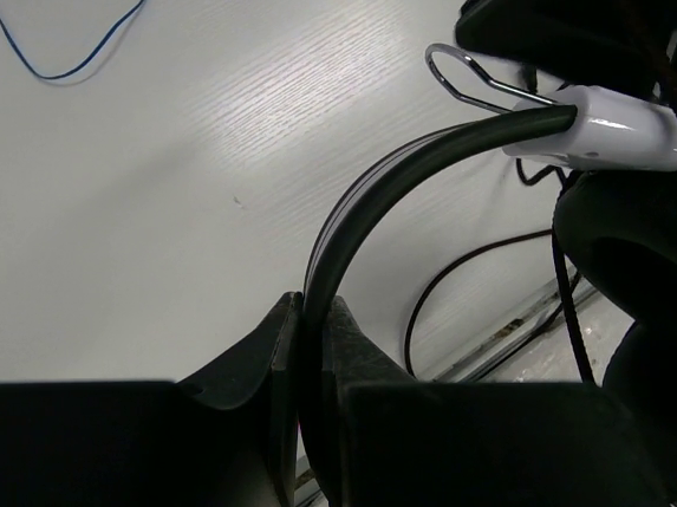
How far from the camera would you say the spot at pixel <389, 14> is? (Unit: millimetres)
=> 368 mm from the camera.
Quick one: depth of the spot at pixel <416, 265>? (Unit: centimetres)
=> Its depth is about 36.3 cm.
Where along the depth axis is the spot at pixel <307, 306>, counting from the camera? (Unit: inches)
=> Around 4.6 in.
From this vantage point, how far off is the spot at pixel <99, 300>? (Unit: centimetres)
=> 32.7 cm.
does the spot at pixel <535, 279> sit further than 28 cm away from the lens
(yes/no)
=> Yes
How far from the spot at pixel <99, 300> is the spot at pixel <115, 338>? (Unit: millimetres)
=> The distance is about 29 mm.
